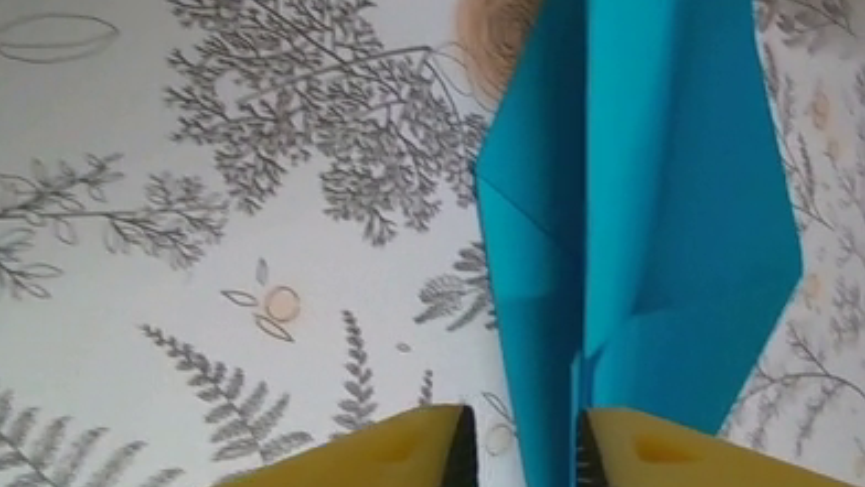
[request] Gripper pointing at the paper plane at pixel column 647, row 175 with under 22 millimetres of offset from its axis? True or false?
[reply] False
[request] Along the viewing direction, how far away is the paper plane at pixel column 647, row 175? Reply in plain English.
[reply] Estimated at 220 millimetres.
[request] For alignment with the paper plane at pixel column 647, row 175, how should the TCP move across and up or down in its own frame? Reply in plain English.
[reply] Move the gripper 33 millimetres right and 34 millimetres down.
